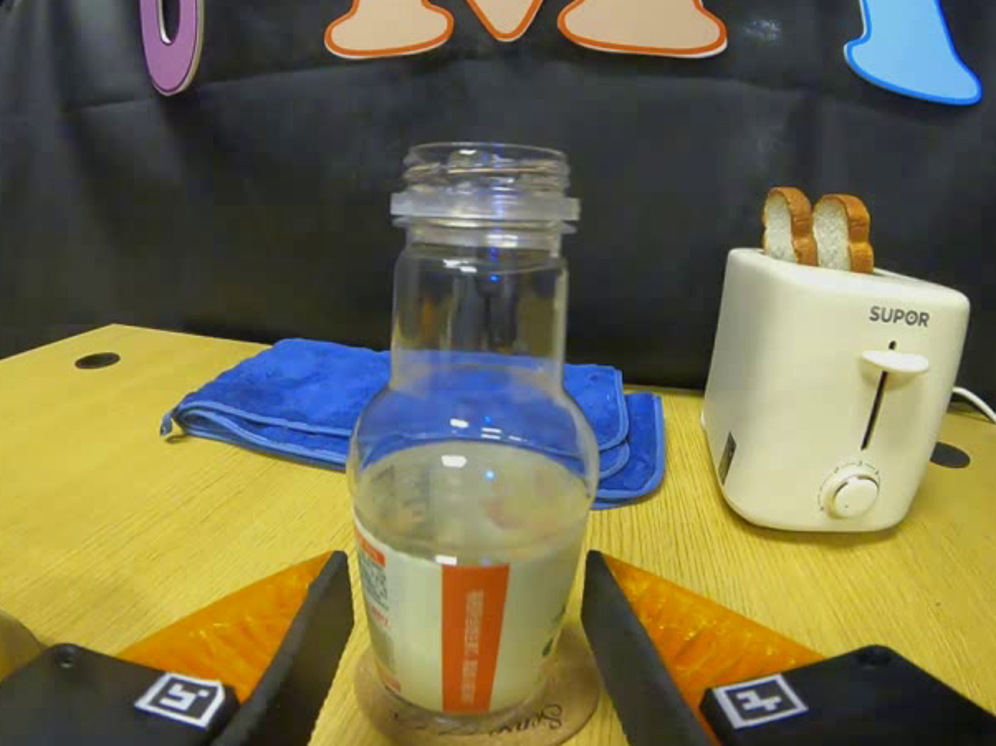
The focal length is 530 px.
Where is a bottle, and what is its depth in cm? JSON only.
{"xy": [474, 442], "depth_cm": 9.9}
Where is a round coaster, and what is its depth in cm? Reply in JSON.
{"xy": [518, 735], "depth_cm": 12.4}
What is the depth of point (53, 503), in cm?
23.1
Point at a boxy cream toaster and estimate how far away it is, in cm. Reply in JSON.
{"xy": [834, 338], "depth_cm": 20.6}
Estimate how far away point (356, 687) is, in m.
0.14
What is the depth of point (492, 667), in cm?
10.9
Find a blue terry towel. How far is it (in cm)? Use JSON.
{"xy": [283, 404], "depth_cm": 36.8}
